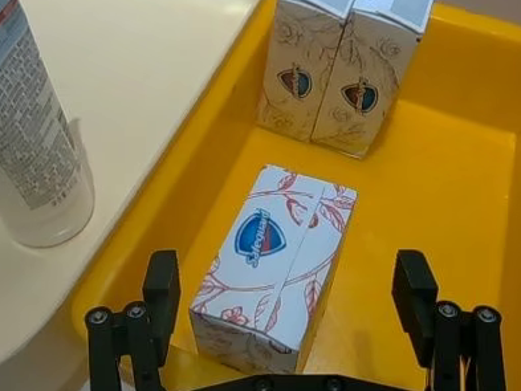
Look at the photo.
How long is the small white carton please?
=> 6.9 cm
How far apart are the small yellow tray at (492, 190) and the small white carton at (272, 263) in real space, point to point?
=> 20.0 cm
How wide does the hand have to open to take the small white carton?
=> 3.5 cm
